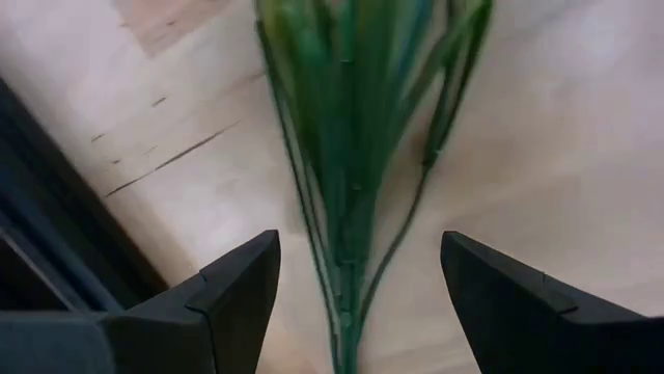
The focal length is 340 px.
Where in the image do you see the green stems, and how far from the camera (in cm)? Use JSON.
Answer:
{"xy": [348, 156], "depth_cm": 10.3}

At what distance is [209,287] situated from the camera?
0.067m

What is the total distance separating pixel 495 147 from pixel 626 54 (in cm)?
3.9

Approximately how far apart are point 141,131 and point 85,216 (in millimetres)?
44

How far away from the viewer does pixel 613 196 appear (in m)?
0.103

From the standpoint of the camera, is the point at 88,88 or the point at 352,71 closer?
the point at 352,71

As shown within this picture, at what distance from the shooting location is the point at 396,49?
3.62 inches

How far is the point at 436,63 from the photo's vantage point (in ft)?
0.313

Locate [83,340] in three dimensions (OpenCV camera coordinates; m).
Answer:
(-0.026, 0.015, 0.034)

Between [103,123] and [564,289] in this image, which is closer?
[564,289]

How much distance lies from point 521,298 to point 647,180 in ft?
0.225

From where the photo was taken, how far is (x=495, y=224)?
0.112 m

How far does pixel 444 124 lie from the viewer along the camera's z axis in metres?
0.102

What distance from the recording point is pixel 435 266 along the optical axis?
12.2cm

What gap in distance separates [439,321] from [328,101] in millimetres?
94

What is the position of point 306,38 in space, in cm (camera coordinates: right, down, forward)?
(-0.8, -4.1, 9.1)

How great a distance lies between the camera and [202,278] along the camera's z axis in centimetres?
7.0
